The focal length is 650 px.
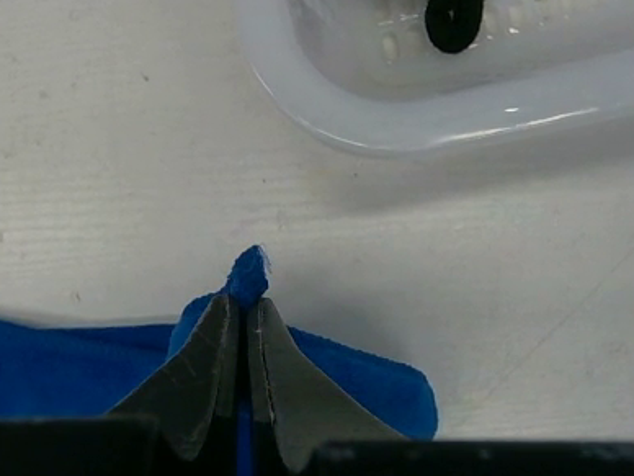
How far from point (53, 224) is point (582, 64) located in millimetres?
199

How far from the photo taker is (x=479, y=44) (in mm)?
247

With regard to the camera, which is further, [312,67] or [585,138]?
[585,138]

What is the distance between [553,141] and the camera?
0.820ft

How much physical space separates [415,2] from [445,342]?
129mm

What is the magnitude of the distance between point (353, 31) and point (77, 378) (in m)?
0.173

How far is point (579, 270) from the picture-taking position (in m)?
0.250

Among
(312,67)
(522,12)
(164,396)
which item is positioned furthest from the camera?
(522,12)

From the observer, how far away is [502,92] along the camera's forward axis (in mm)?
149

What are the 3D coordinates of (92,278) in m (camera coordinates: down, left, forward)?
(0.017, 0.091, 0.253)

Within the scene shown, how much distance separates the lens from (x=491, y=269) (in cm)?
25.0

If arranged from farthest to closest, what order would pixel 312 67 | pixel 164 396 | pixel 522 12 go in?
pixel 522 12 > pixel 312 67 > pixel 164 396

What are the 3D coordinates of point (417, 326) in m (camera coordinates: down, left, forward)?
(0.034, -0.038, 0.250)

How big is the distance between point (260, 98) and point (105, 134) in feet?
0.212

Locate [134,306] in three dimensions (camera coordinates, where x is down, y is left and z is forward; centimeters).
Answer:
(2.8, 7.3, 25.2)

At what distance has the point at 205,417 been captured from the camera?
0.078 meters

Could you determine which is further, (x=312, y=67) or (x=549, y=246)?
(x=549, y=246)

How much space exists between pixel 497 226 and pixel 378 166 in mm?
50

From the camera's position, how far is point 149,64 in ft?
0.831

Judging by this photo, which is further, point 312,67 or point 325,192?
point 325,192

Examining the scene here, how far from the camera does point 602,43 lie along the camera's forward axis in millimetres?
248

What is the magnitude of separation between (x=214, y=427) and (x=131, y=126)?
200 mm

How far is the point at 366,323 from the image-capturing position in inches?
9.88
